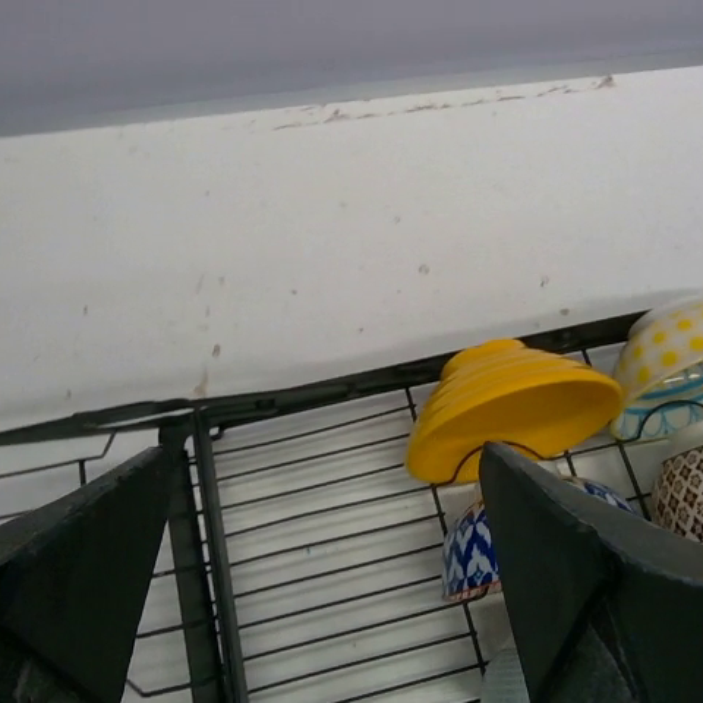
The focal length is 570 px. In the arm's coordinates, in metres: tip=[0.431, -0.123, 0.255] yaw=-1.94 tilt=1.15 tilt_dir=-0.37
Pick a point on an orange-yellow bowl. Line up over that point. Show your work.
Orange-yellow bowl: pixel (511, 410)
Going straight down, the gripper lands at: (344, 502)
Offset right in the picture ≈ 0.096 m
Offset up in the picture ≈ 0.046 m
Picture right, in the arm's axes = (cos(yaw), sin(yaw)) = (cos(-1.94), sin(-1.94)) = (-0.361, -0.933)
Picture up, in the arm's axes = (-sin(yaw), cos(yaw)) = (0.933, -0.361)
Move = offset right × picture right + offset up × picture up = 0.096 × (-0.361, -0.933) + 0.046 × (0.933, -0.361) = (0.008, -0.106) m
Goal = tip + move = (0.431, -0.123) + (0.008, -0.106) = (0.439, -0.229) m
Length of the move = √(0.008² + (-0.106)²) = 0.106 m
Already lined up (within 0.02 m)? 0.106 ≥ 0.02, so no
